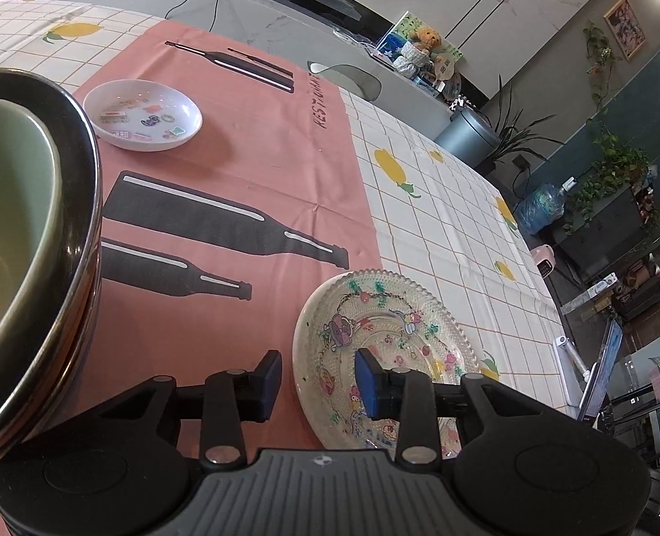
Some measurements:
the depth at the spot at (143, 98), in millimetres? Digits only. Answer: 222
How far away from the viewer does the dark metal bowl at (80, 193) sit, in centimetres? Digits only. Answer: 6.3
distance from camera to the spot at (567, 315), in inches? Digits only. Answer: 75.4
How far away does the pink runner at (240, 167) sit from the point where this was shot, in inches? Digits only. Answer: 9.7
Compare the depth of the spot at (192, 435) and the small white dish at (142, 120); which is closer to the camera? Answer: spot at (192, 435)
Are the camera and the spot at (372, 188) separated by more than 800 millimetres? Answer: no
